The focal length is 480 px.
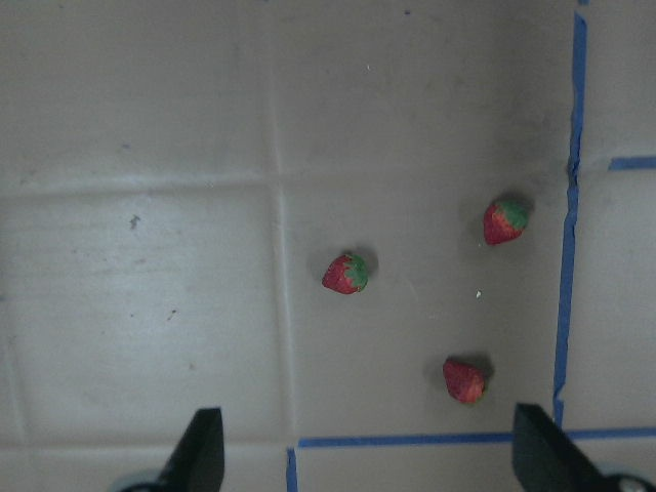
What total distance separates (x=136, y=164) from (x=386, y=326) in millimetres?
244

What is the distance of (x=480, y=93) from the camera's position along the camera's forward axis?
36.2 centimetres

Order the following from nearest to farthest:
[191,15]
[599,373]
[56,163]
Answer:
1. [191,15]
2. [56,163]
3. [599,373]

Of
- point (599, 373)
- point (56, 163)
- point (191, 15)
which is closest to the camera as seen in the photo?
point (191, 15)

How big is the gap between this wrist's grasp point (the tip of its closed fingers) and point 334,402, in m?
0.274

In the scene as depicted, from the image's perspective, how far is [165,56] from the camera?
361 millimetres

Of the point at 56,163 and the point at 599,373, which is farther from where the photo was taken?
the point at 599,373

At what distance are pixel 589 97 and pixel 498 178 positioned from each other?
0.089 metres

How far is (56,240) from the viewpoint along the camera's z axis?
394 millimetres

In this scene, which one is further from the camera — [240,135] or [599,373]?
[599,373]

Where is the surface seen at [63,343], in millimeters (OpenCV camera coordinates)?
(-232, 84, 414)

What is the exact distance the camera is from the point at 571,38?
35.1cm

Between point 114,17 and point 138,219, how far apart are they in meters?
0.153

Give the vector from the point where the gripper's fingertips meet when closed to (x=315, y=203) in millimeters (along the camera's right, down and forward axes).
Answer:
(-24, -93, 223)

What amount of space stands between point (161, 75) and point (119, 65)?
3.3 centimetres

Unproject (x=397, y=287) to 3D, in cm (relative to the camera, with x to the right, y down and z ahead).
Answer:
(5.7, 3.3, 39.8)

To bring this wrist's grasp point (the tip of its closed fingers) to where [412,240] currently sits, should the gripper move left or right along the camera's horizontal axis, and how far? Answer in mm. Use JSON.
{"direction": "right", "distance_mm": 56}

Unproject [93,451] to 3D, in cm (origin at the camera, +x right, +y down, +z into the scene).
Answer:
(-21.7, 18.8, 43.7)

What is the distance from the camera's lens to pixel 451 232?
387 millimetres

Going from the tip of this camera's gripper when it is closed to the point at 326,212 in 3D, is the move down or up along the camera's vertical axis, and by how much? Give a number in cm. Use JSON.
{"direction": "up", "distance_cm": 8.6}

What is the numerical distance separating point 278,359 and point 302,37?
0.860ft

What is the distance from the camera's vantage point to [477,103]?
36.4cm

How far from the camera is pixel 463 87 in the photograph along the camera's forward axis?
0.361 metres

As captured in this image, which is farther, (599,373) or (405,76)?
(599,373)

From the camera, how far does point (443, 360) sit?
16.21 inches

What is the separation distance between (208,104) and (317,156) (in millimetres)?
93

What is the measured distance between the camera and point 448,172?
0.376 m
